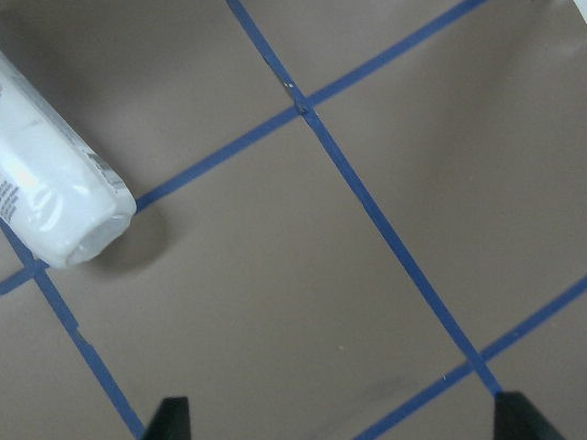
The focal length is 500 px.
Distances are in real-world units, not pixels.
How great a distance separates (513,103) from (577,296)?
0.163m

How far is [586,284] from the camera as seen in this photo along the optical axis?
0.390 m

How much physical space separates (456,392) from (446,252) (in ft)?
0.353

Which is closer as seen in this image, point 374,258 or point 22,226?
point 22,226

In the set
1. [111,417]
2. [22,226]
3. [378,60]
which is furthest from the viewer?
[378,60]

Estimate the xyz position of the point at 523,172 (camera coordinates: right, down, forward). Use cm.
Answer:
(18.6, -3.8, 39.6)

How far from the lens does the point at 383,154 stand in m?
0.393

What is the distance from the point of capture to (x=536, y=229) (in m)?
0.392

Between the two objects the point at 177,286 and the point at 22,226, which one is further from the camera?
the point at 177,286

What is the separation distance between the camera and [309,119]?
1.289ft

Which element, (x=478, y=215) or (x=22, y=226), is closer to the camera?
(x=22, y=226)

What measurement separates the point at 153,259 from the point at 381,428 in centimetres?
21.6

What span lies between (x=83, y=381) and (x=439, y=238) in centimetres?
29.1

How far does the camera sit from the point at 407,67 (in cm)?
40.0

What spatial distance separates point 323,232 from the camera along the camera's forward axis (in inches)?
15.21

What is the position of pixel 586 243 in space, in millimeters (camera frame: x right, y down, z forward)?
(235, 19, 393)

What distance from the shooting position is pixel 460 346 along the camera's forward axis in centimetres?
38.2

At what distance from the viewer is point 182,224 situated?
0.384 m

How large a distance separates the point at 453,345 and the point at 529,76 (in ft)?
0.746

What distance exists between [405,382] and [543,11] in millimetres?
325

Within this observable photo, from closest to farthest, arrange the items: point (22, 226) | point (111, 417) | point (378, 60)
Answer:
point (22, 226) < point (111, 417) < point (378, 60)

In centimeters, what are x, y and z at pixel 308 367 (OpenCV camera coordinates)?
(1.1, 11.2, 37.7)

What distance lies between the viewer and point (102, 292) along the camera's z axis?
378 millimetres
